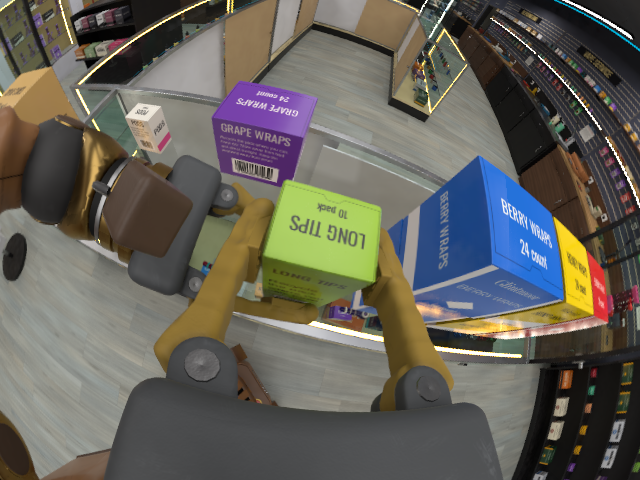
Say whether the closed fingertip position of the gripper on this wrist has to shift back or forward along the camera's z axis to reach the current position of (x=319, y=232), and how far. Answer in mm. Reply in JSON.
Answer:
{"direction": "back", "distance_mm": 33}

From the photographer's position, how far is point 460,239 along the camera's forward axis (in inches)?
7.81

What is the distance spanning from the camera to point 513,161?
9.219ft

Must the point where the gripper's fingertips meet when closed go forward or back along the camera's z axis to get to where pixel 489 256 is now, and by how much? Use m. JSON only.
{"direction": "forward", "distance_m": 0.019}

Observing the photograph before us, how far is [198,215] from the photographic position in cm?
13.0

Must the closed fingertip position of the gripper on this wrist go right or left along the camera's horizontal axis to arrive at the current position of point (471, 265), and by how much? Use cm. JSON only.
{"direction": "right", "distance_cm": 12.8}

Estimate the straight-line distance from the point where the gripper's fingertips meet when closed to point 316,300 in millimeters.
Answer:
53

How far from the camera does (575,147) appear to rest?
75.62 inches

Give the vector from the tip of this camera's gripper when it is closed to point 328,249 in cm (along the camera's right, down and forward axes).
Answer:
(0.5, 0.6, -3.5)

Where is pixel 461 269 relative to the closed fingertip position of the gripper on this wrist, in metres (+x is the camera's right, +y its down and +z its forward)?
(0.125, 0.028, 0.049)

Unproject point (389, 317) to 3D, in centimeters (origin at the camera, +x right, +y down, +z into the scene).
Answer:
(3.0, 3.3, 9.7)

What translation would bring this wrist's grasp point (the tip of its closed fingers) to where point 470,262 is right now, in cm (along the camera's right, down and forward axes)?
(12.9, 2.1, 4.0)

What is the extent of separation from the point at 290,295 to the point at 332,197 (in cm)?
8.5

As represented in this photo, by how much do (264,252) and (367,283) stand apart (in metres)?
0.04

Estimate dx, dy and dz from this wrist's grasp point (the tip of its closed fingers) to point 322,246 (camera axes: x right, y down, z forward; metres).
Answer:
(0.003, 0.005, -0.035)

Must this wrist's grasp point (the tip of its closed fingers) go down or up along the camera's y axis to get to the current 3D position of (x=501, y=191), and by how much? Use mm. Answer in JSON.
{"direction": "up", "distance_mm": 45}

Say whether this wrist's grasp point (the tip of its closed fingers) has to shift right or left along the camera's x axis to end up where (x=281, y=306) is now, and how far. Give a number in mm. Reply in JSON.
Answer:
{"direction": "left", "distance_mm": 26}

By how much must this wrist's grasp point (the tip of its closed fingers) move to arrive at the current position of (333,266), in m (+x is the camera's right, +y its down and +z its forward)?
(0.007, 0.013, -0.037)

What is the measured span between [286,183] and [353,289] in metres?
0.06

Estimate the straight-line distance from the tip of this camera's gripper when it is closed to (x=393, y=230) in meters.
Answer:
0.25
